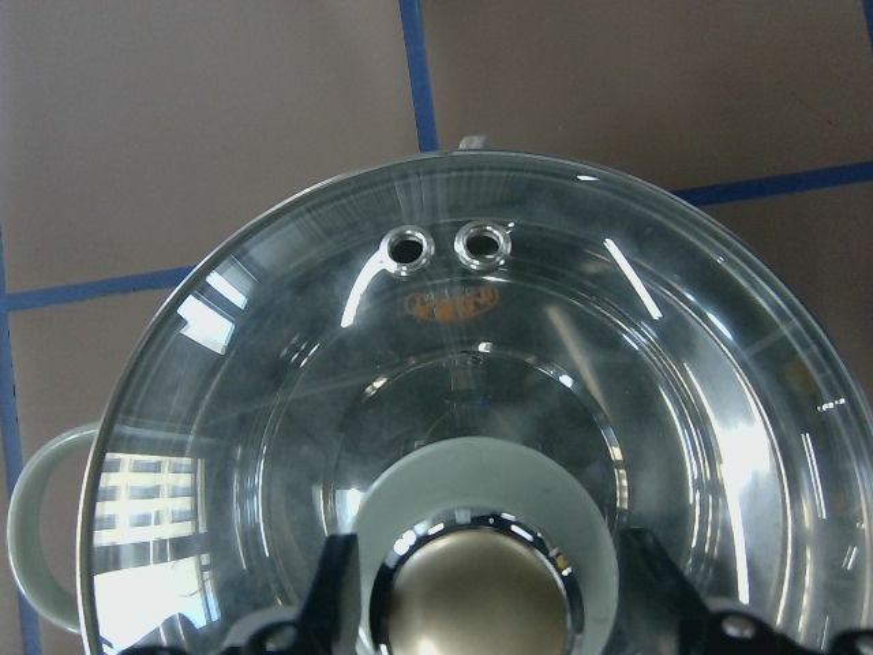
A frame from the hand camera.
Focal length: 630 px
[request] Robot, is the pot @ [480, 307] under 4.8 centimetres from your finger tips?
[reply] no
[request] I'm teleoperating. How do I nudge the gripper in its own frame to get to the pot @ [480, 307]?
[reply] 0.1 centimetres to the right / 6.1 centimetres up / 5.2 centimetres forward
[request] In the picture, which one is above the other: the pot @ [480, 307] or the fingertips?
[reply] the pot @ [480, 307]
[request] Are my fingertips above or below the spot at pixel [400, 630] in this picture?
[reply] above
